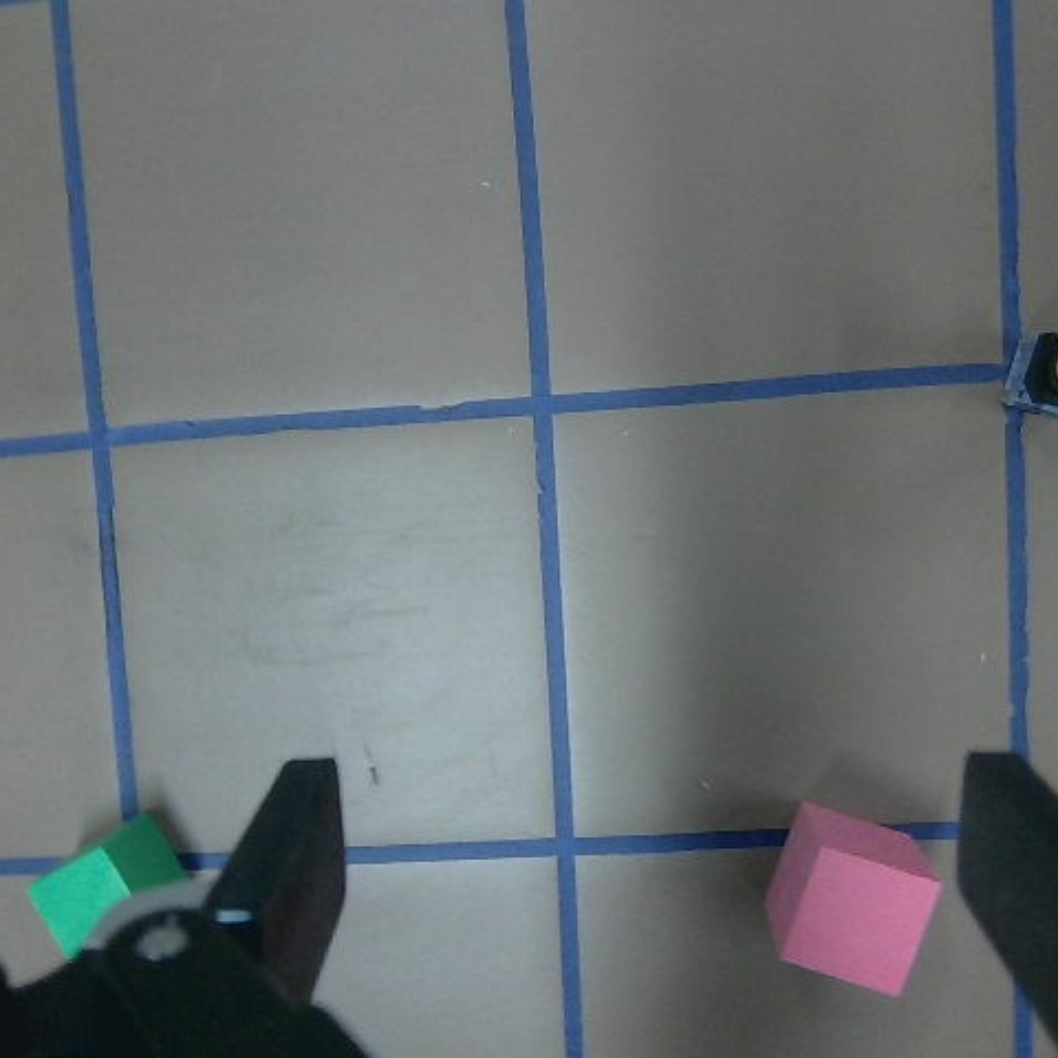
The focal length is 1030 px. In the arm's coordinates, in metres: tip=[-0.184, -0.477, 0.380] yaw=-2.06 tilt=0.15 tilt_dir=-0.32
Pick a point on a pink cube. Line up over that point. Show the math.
Pink cube: at (854, 891)
Spot straight below the gripper: (634, 554)
Error right in the picture ≈ 0.100 m
Error up in the picture ≈ -0.154 m
Picture right, in the arm's axes = (cos(yaw), sin(yaw)) = (cos(-2.06), sin(-2.06)) = (-0.470, -0.883)
Picture up, in the arm's axes = (-sin(yaw), cos(yaw)) = (0.883, -0.470)
Move = error right * picture right + error up * picture up = 0.100 * (-0.470, -0.883) + (-0.154) * (0.883, -0.470) = (-0.183, -0.016) m
Target = tip + move = (-0.184, -0.477) + (-0.183, -0.016) = (-0.367, -0.493) m
Length of the move = sqrt((-0.183)^2 + (-0.016)^2) = 0.184 m
Lined up before moving (within 0.02 m)? 0.184 >= 0.02, so no
